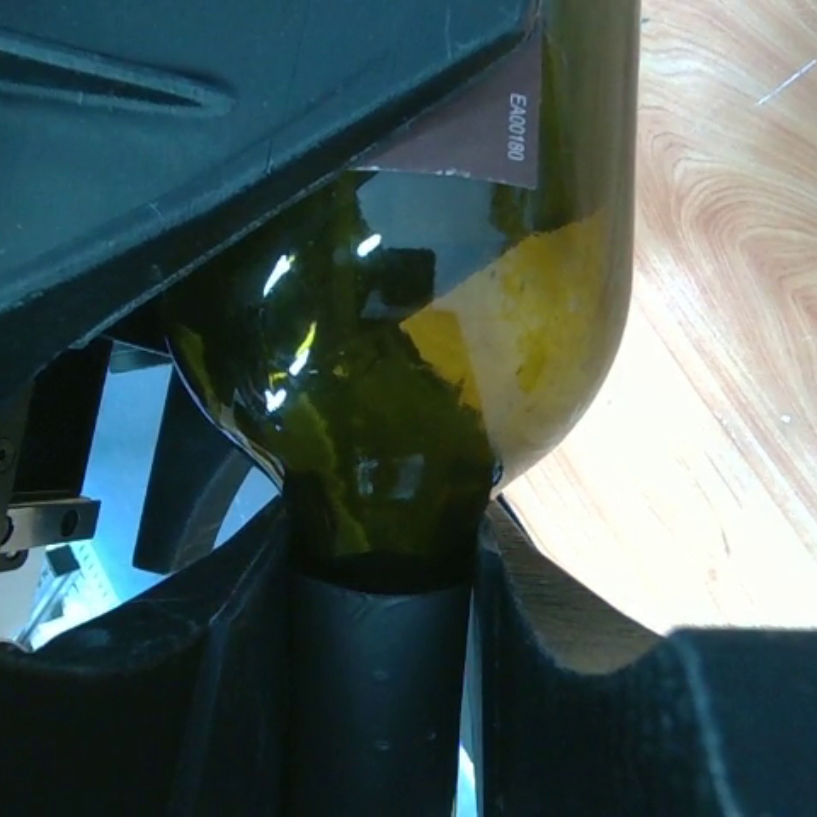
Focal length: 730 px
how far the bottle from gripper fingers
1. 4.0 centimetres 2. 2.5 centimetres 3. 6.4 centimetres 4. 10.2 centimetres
3
